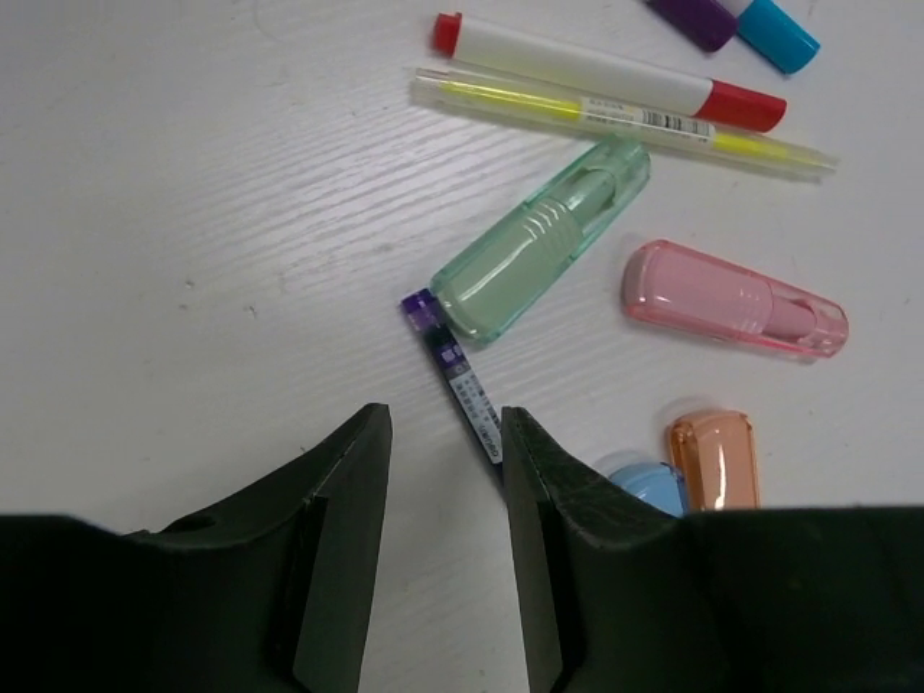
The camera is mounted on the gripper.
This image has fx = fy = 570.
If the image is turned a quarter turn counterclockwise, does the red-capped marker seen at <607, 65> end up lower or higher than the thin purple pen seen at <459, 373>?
higher
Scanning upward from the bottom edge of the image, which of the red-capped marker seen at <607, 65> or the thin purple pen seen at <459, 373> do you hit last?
the red-capped marker
